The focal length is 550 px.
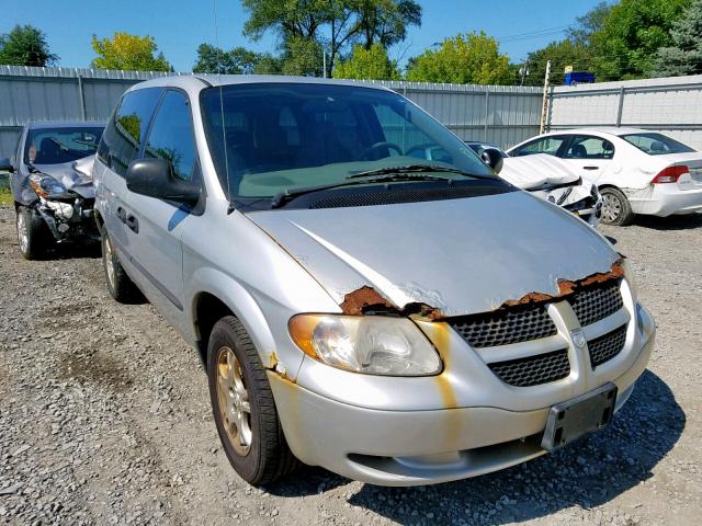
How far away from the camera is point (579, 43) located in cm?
6850

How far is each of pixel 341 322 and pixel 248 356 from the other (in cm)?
50

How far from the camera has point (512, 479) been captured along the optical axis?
99.0 inches

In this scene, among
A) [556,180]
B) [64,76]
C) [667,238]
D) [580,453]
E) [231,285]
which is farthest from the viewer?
[64,76]

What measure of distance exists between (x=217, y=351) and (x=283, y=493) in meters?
0.69

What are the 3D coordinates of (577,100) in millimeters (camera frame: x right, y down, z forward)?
(7464, -5368, 18219)

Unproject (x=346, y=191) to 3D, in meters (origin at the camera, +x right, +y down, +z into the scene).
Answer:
(-0.02, -0.34, 2.64)

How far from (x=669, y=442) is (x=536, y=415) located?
4.34 feet

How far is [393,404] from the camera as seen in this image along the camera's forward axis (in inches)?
71.4

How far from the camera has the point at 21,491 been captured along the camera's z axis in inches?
96.4

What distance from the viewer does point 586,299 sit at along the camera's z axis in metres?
2.21

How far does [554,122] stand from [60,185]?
55.7ft

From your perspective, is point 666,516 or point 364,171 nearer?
point 666,516

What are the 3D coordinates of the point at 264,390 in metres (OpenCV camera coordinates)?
(-0.33, 0.49, 2.13)

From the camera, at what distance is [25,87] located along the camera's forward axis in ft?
41.3

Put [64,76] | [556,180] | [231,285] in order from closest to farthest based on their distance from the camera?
[231,285], [556,180], [64,76]

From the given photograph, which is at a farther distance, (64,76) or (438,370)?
(64,76)

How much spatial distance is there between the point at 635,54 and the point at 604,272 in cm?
3755

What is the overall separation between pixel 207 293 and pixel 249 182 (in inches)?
22.2

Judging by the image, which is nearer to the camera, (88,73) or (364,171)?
(364,171)

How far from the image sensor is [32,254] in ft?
20.9

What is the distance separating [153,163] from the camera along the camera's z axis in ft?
8.82

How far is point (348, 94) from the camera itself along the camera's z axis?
11.4 feet
